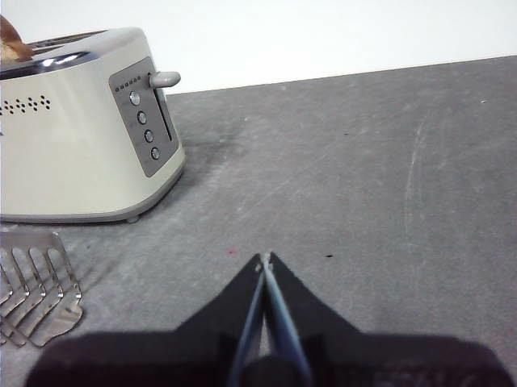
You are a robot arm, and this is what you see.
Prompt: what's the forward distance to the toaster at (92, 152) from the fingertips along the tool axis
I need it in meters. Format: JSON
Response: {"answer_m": 0.234}

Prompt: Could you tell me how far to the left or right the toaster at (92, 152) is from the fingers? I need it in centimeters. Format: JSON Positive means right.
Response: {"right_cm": -16.4}

